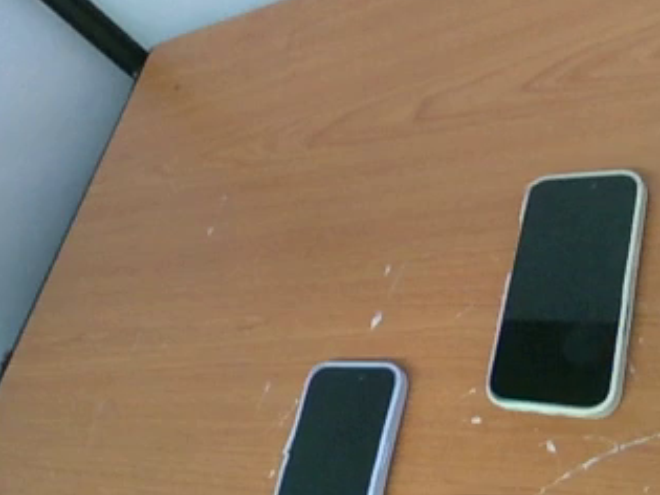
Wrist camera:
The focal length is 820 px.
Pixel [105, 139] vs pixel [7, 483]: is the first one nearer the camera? no
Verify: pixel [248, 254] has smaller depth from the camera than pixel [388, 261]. no
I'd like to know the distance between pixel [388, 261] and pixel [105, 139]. approximately 54.9 cm
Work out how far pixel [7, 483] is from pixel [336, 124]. approximately 40.9 cm
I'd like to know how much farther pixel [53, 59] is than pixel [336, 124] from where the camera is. approximately 26.1 cm
